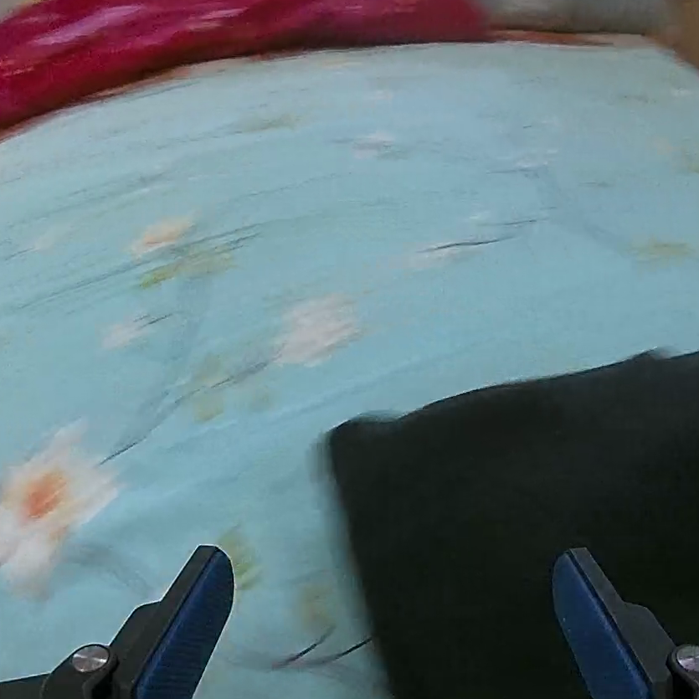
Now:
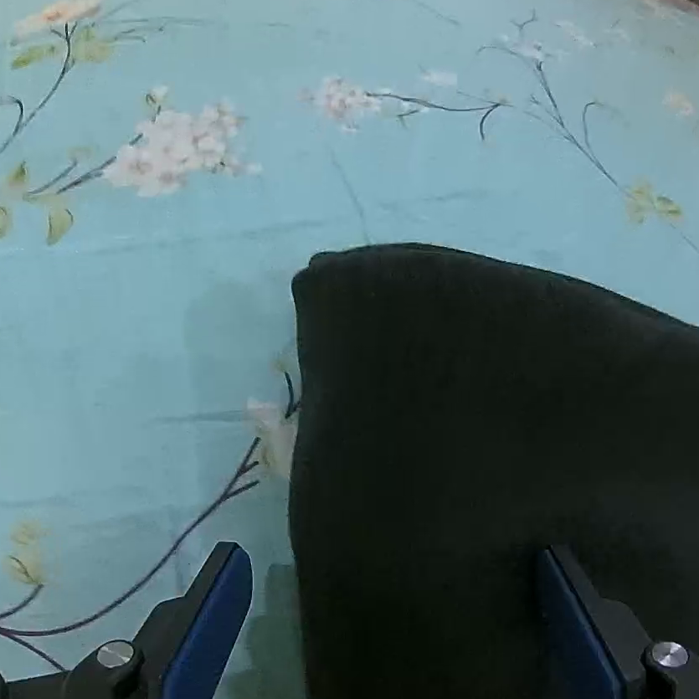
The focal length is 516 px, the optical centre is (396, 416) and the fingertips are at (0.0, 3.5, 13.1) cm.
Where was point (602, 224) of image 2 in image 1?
[622, 289]
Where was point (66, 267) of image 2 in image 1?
[278, 426]
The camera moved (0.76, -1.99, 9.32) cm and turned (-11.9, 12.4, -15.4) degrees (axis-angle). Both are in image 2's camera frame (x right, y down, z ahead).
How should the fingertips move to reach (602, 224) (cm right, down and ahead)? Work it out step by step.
Same point in image 1: (622, 289)
Lens distortion: too large to triangulate
Depth ≈ 25.3 cm
Right of the camera ≈ 11.3 cm
Down from the camera ≈ -10.5 cm
From the fingertips = (right, down, depth) - fingertips = (11.3, -10.5, 25.3) - (0.0, 3.5, 13.1) = (11.3, -14.0, 12.2) cm
Is that point where the fingertips would close? no
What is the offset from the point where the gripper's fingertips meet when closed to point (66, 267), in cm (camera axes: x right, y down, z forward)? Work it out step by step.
Same point in image 1: (278, 426)
Lens distortion: too large to triangulate
Depth ≈ 15.2 cm
Right of the camera ≈ -11.9 cm
Down from the camera ≈ -5.4 cm
From the fingertips = (right, down, depth) - fingertips = (-11.9, -5.4, 15.2) - (0.0, 3.5, 13.1) = (-11.9, -8.9, 2.1) cm
Is that point where the fingertips would close? no
